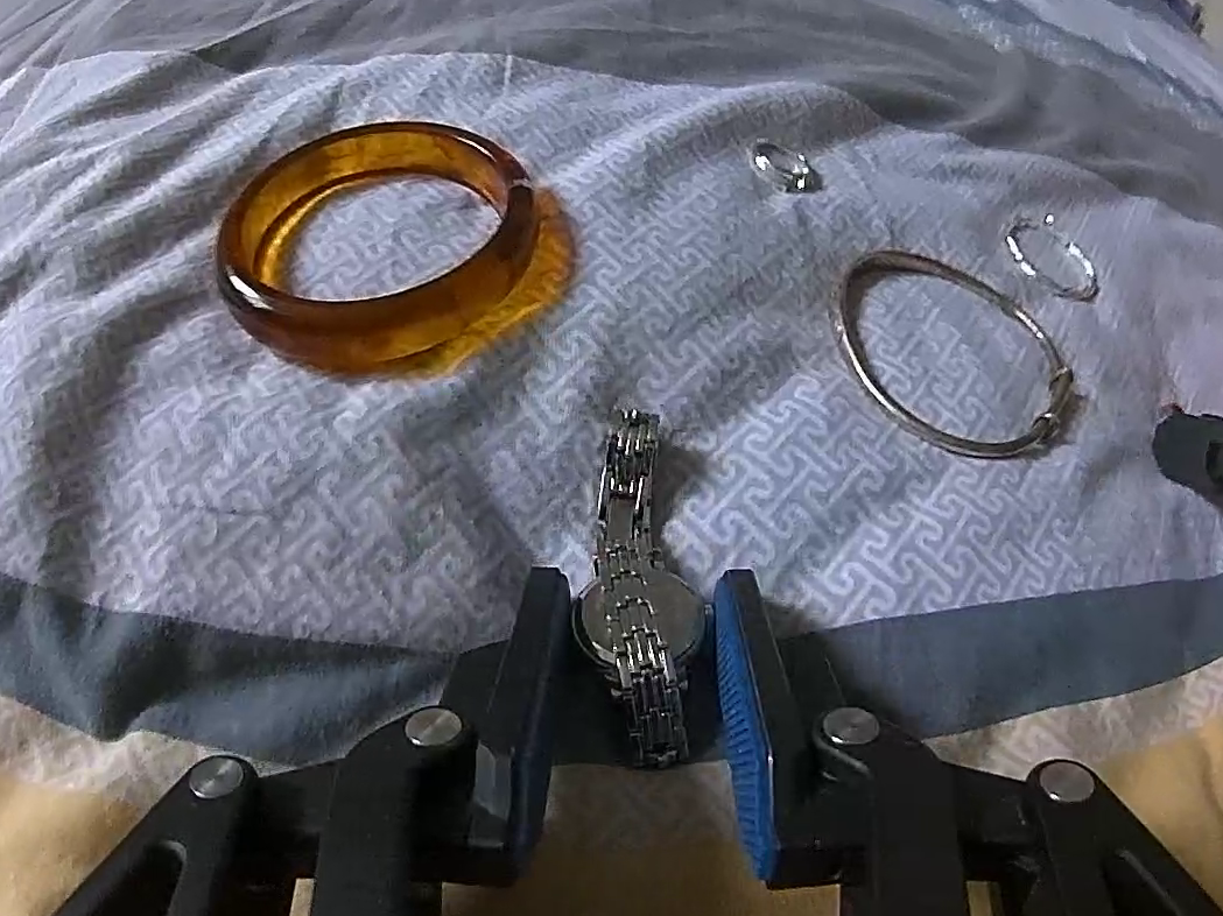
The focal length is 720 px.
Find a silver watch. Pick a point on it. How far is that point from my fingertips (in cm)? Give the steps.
Where the fingertips would meet: pixel (638, 593), depth ≈ 13.1 cm
Silver watch: pixel (640, 629), depth ≈ 11.2 cm
Forward = object depth - fingertip depth = 11.2 - 13.1 = -1.9 cm
Right of the fingertips ≈ 0.0 cm
Down from the fingertips ≈ 0.1 cm
Total distance = √(forward² + right² + down²) = √((-1.9)² + 0.0² + 0.1²) = 1.9 cm
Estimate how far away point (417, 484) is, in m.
0.123
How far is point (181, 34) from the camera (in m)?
0.200
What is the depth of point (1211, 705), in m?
0.117
